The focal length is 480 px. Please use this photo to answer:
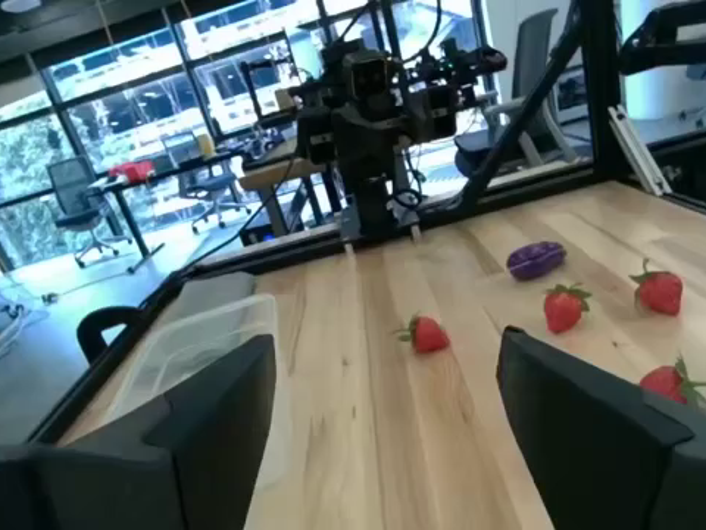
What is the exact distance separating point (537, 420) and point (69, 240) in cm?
514.4

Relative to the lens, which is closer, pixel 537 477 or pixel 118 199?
pixel 537 477

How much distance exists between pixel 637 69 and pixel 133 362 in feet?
2.614

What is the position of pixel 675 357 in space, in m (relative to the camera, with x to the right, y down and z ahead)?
(0.235, 0.067, 0.350)

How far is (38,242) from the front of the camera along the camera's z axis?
14.549 ft

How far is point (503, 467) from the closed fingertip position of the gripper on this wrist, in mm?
237

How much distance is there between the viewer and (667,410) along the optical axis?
6.8 cm

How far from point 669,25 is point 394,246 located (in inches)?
18.97

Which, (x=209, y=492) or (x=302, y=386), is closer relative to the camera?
(x=209, y=492)

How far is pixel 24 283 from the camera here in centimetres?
440.6

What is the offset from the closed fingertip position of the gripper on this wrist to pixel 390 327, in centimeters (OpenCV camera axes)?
(3.2, 4.6, 39.3)

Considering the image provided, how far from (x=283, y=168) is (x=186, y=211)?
2.452 m

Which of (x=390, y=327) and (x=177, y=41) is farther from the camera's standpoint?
(x=177, y=41)

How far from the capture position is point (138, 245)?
4.274 metres

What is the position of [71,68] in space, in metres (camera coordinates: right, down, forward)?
(-2.435, -1.697, 4.025)

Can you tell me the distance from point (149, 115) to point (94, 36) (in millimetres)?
755

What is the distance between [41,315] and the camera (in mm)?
3951

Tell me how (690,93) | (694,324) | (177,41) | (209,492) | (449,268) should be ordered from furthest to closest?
(177,41) > (690,93) > (449,268) > (694,324) > (209,492)

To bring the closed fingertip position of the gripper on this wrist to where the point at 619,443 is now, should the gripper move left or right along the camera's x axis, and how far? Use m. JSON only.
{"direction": "right", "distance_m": 0.030}

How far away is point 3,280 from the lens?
4.438 metres

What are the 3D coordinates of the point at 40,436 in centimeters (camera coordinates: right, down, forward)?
(-30.8, 16.9, 45.3)

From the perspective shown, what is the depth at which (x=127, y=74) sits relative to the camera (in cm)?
404.0

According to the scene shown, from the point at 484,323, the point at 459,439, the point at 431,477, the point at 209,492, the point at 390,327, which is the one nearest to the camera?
the point at 209,492

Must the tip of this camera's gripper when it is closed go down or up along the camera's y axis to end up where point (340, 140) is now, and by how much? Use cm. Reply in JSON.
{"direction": "up", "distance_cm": 16.6}

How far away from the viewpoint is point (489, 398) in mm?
363

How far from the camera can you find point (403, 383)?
40.8 centimetres

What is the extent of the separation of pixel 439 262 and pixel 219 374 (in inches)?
22.10
